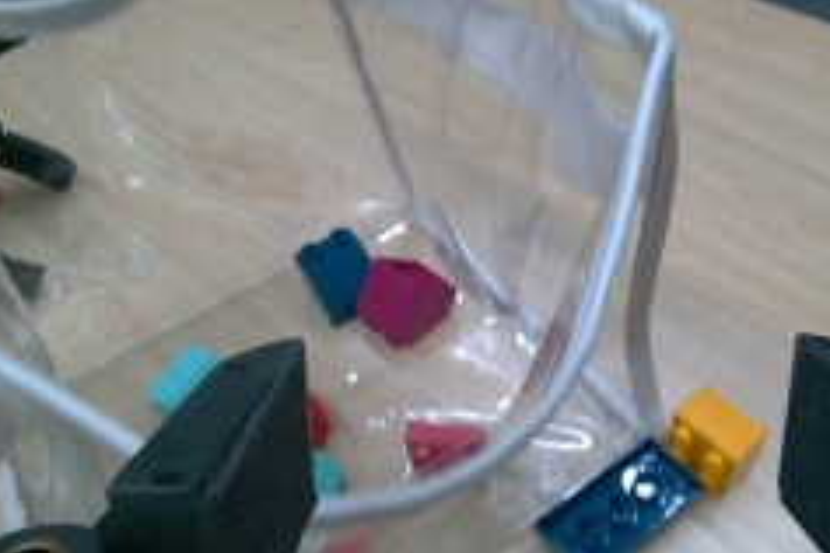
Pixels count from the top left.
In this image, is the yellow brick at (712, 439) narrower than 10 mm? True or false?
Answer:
False
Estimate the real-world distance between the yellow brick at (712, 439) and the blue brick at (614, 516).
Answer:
5 cm
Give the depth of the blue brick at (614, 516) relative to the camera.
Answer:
Maybe 30 cm.
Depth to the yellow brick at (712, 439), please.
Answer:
It's about 29 cm away.
